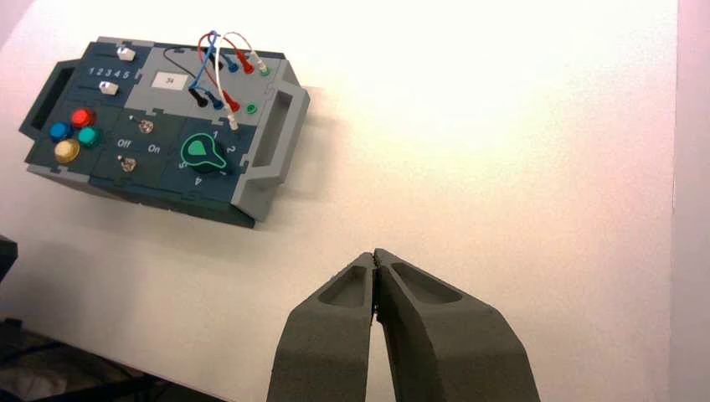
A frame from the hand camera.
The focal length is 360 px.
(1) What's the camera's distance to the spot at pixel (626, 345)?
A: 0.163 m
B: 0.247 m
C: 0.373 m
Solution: C
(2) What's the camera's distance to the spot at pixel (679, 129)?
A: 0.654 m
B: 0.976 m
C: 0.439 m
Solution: C
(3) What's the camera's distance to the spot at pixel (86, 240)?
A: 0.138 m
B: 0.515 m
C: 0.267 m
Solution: B
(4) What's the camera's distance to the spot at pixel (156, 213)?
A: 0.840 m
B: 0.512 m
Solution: B
